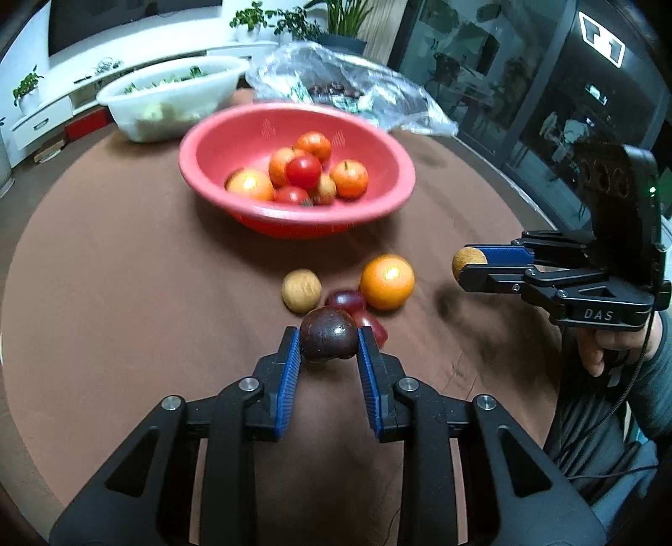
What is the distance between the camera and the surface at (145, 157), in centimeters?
23.7 cm.
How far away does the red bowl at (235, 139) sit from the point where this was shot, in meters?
0.225 m.
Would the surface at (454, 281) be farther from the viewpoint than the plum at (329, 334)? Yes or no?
Yes.
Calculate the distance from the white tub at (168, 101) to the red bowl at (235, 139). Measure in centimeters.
11.0 cm.
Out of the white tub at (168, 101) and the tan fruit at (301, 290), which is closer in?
The tan fruit.
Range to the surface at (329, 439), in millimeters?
123 mm.
